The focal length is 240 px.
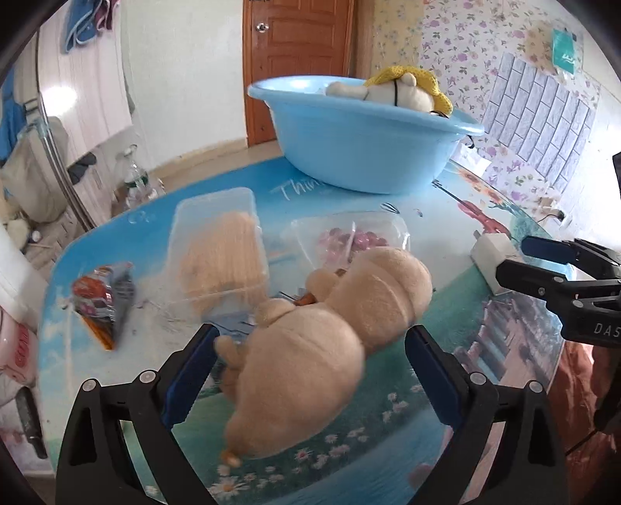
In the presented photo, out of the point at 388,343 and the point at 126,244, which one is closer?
the point at 388,343

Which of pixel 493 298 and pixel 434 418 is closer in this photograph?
pixel 434 418

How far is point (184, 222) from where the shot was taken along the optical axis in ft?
0.46

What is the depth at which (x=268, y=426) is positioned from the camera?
0.07 m

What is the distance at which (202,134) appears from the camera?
1.25 metres

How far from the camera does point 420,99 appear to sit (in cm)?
16.1

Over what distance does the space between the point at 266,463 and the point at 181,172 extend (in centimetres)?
159.7

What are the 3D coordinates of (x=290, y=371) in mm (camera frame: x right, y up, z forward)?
(-7, -37, 72)

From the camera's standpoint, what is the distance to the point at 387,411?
96 millimetres

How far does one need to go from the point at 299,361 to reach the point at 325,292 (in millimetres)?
42

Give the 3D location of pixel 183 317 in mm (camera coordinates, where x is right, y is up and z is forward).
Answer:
(-78, -35, 127)

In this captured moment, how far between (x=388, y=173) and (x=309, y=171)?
0.08 metres

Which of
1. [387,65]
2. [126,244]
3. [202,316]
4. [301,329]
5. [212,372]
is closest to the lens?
[301,329]

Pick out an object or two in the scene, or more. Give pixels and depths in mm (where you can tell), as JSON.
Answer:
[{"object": "blue basin", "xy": [361, 152], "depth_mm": 170}, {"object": "tan plush toy", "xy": [322, 342], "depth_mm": 79}, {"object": "printed table", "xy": [388, 474]}]

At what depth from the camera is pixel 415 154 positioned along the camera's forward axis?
166 mm

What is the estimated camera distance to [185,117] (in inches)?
43.13

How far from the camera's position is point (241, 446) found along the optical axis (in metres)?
0.06

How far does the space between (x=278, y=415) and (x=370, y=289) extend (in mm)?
59
